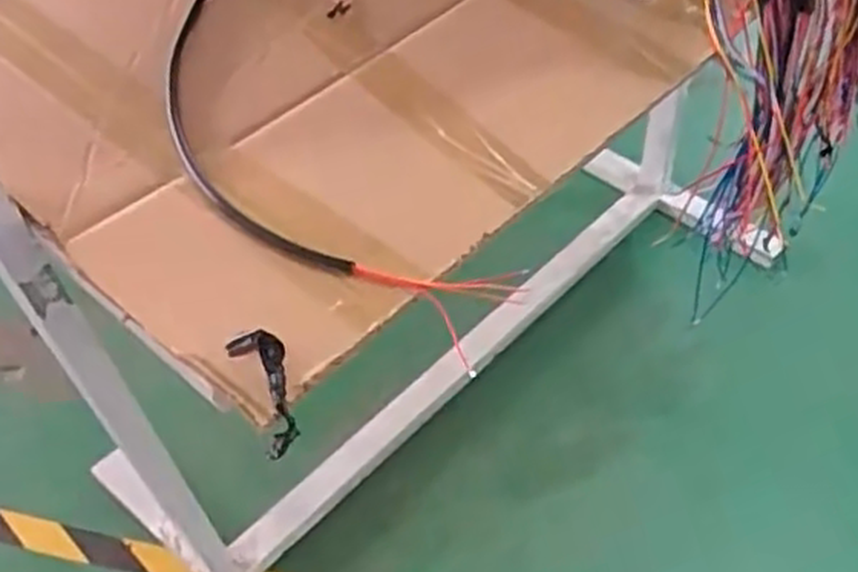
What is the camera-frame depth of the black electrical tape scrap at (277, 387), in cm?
49.9
